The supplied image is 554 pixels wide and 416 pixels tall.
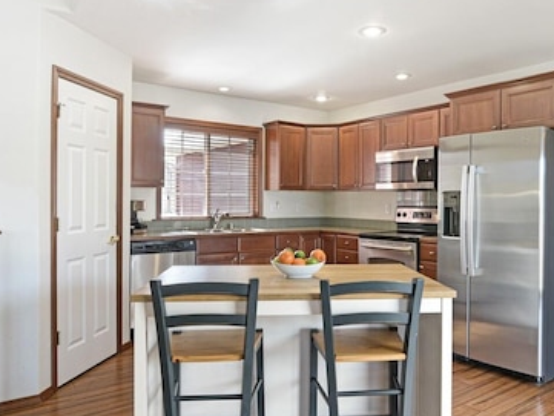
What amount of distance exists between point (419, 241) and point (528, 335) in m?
1.38

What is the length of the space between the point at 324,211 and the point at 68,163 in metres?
3.86

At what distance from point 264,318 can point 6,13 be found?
247 cm

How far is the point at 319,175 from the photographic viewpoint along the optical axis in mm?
6040

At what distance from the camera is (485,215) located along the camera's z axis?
360 cm

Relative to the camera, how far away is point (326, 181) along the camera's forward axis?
6053 millimetres

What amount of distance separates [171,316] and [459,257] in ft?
8.73

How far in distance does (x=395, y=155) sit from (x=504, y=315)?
2.18 meters

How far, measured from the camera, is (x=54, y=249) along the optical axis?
3340 millimetres

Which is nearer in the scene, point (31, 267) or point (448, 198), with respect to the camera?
point (31, 267)

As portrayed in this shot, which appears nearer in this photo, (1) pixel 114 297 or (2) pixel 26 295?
(2) pixel 26 295

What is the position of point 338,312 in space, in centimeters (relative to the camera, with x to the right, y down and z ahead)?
(28, 46, 211)

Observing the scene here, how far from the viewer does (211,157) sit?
5.76 meters

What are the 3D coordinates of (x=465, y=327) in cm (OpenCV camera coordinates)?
(157, 98, 380)

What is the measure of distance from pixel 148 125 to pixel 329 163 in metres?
2.34

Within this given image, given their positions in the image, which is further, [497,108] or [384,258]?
[384,258]

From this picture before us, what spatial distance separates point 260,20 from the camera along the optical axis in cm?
317

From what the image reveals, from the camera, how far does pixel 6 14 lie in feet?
9.92

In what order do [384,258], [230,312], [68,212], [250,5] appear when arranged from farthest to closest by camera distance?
[384,258]
[68,212]
[250,5]
[230,312]

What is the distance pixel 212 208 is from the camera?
19.0ft

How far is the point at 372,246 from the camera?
501cm

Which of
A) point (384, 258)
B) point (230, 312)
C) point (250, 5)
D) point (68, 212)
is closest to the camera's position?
point (230, 312)

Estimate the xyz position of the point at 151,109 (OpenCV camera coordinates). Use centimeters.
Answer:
(-125, -100, 483)
